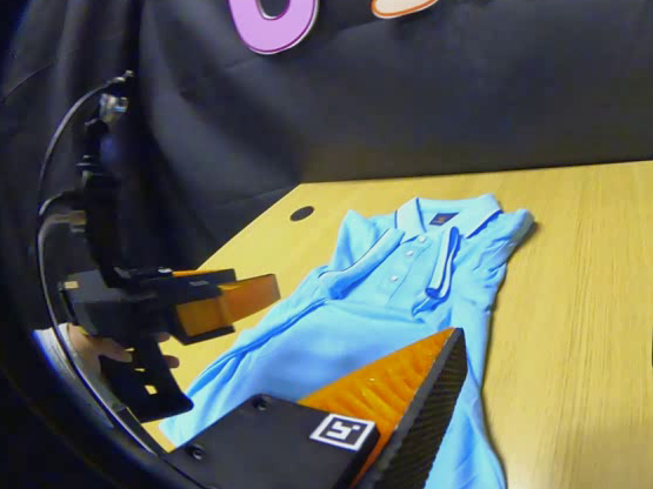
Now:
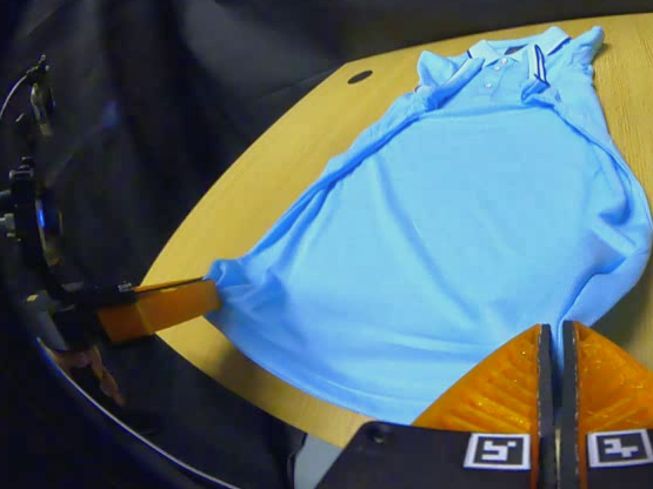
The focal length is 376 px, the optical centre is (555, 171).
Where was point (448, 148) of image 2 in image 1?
[335, 360]
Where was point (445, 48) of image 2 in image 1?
[382, 198]
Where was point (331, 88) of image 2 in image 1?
[273, 221]
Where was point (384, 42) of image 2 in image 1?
[336, 169]
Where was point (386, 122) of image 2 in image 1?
[294, 302]
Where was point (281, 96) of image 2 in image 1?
[241, 205]
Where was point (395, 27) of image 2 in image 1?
[341, 156]
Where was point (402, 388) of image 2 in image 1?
out of view
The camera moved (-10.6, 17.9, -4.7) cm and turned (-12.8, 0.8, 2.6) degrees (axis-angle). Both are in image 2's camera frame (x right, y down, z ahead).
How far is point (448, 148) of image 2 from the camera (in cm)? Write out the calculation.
Match in image 1: (335, 360)
Lens distortion: too large to triangulate
Estimated depth ≈ 36.2 cm
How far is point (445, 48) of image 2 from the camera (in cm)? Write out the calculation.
Match in image 1: (382, 198)
Lens distortion: too large to triangulate
Estimated depth ≈ 66.0 cm
